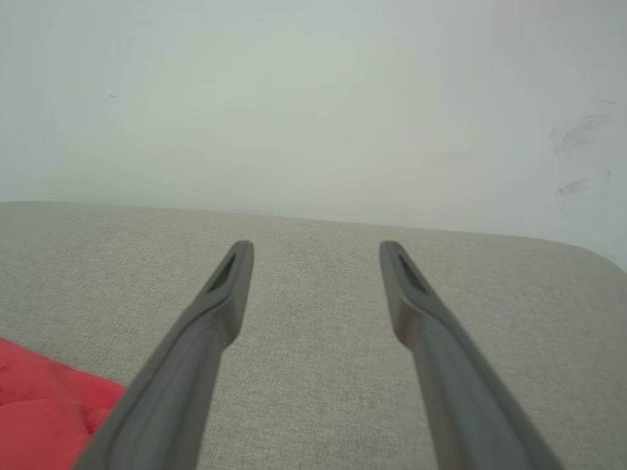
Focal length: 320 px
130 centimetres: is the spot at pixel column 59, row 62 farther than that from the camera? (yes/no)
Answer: no
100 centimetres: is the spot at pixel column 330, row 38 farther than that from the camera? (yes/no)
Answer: no
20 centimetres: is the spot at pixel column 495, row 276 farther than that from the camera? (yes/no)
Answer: yes
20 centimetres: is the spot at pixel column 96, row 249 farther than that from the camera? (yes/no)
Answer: yes
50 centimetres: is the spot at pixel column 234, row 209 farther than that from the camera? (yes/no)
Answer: yes
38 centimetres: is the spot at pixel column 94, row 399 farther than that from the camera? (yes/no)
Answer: no
